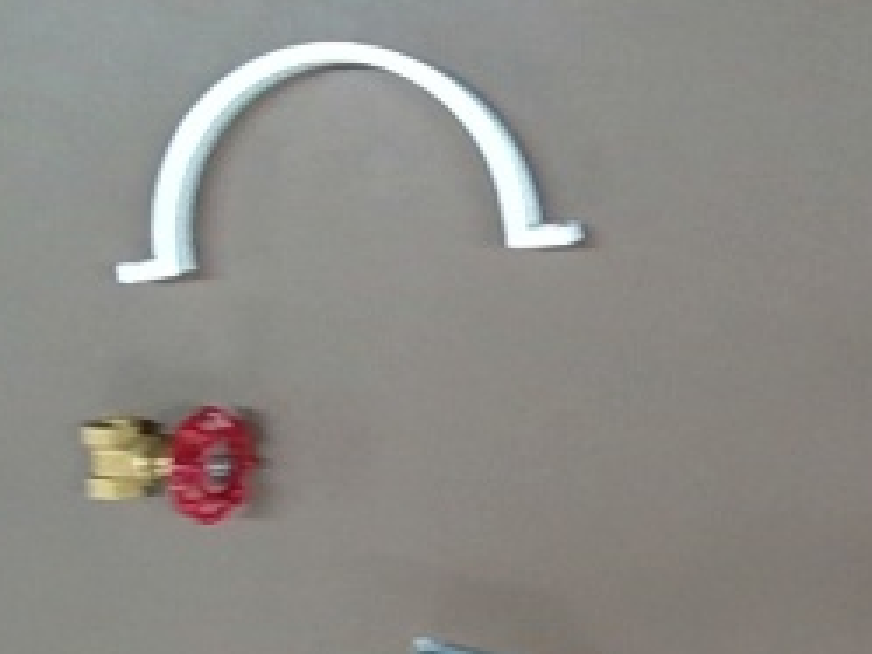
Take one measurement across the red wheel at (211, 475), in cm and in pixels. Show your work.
Actual size ≈ 5.1 cm
Edge pixels: (207, 523), (217, 408)
Size in the image = √((217 - 207)² + (523 - 408)²) = 115 px
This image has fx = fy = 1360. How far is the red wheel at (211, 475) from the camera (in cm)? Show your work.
Distance = focal length · actual size / size in the image = 1360 · 5.1 / 115 = 60.3 cm
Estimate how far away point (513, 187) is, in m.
0.566
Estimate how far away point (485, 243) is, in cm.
59.5
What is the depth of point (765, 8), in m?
0.564
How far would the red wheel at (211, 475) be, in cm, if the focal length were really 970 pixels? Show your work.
Distance = focal length · actual size / size in the image = 970 · 5.1 / 115 = 43.0 cm
